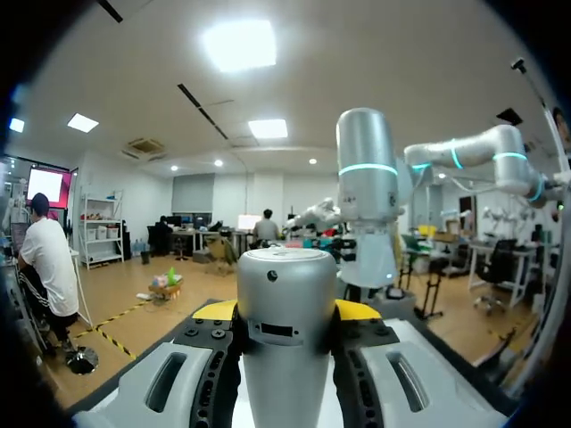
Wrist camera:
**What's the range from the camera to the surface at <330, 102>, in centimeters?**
215.8 centimeters

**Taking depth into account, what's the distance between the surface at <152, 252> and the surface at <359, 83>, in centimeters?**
586.9 centimeters

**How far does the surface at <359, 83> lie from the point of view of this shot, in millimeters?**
1662 millimeters

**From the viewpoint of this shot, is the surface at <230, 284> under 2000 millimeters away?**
Nope

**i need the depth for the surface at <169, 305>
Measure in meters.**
1.787 meters

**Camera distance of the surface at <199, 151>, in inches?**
144.7 inches

